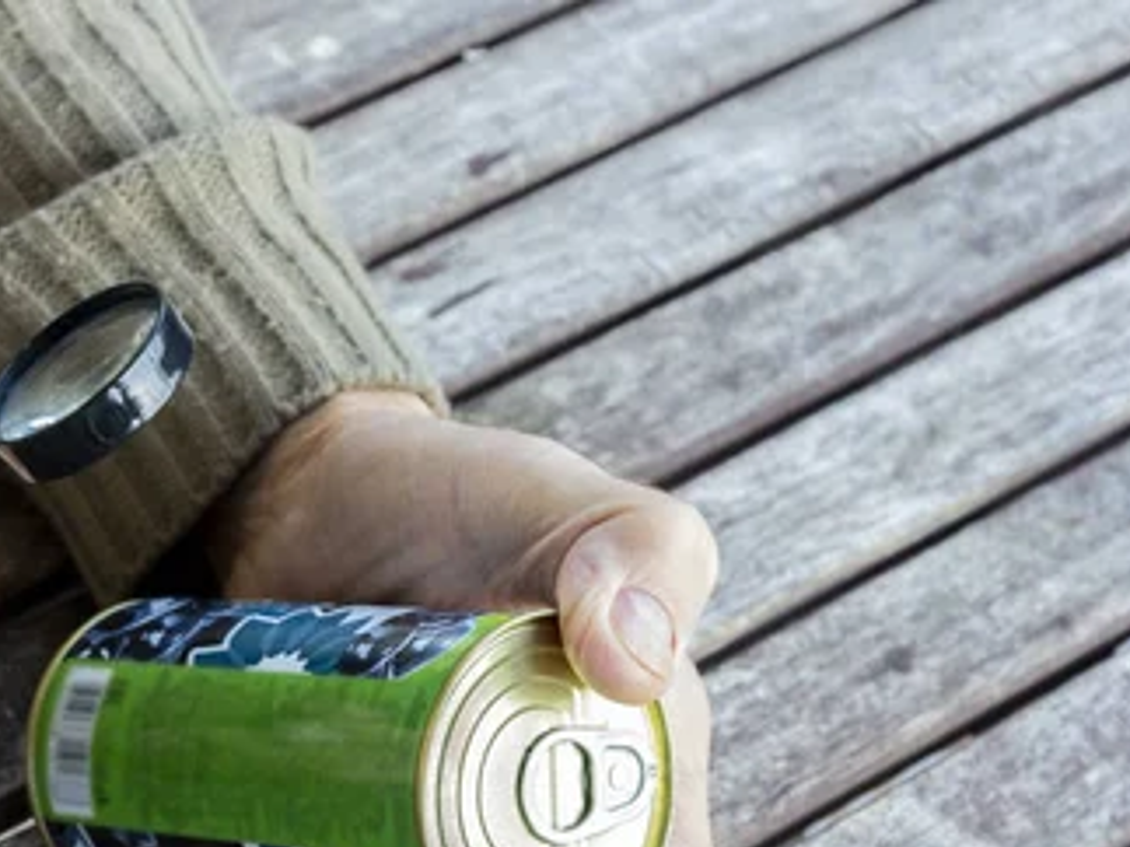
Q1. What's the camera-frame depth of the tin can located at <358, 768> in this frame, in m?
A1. 0.629

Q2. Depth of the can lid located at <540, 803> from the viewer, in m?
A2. 0.636

